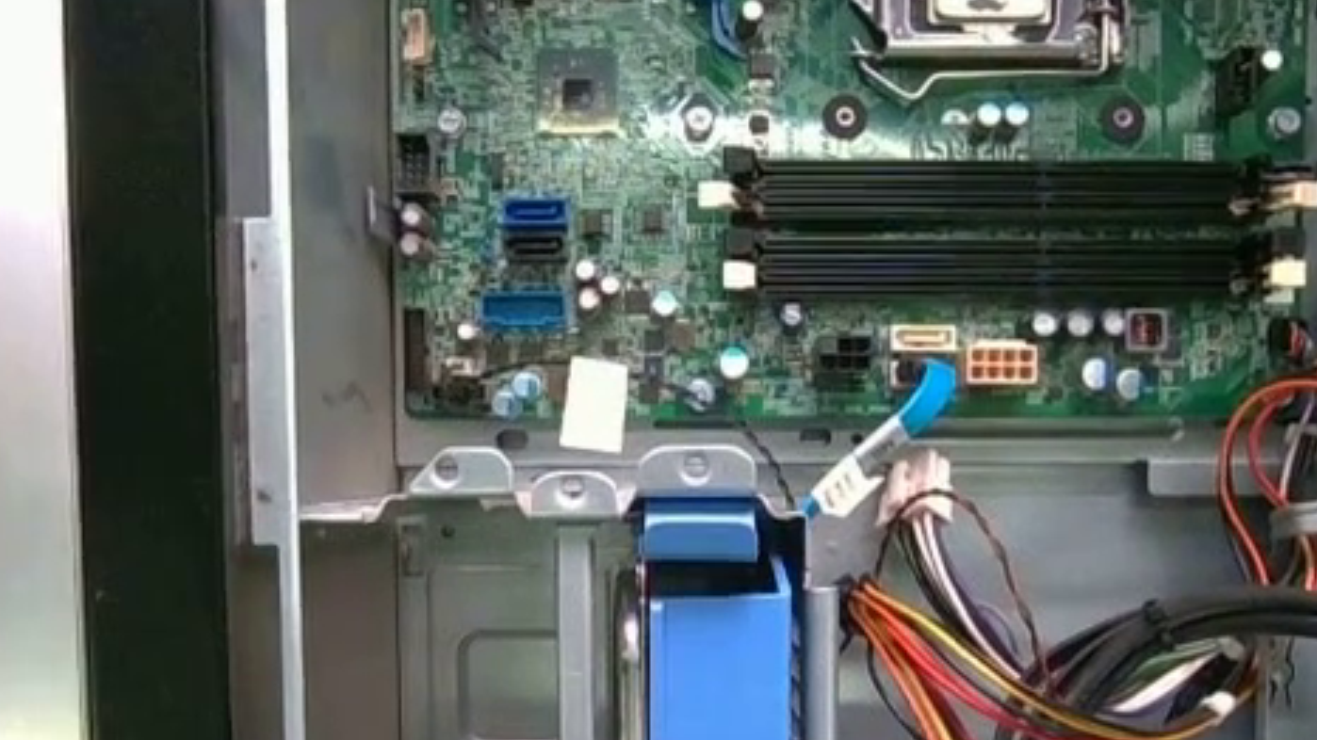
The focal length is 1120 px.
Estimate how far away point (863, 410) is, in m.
0.308
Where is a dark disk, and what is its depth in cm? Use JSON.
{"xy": [843, 114], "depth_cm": 30.2}
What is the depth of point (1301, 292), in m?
0.307
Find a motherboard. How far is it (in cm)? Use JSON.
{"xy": [770, 125], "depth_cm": 30.3}
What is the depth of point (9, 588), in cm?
32.9
